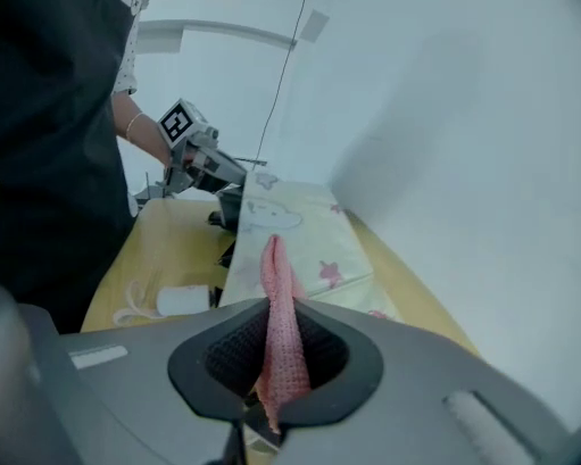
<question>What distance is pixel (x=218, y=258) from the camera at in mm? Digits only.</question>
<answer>272</answer>
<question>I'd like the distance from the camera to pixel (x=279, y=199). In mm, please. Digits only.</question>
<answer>246</answer>
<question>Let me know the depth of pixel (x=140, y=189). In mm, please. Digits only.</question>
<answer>935</answer>
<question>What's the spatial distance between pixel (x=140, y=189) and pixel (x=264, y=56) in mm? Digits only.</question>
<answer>1205</answer>
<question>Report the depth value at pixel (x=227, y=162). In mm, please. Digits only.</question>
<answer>277</answer>
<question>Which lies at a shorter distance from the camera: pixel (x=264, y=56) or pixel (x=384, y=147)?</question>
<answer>pixel (x=384, y=147)</answer>
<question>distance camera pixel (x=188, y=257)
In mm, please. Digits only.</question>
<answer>253</answer>
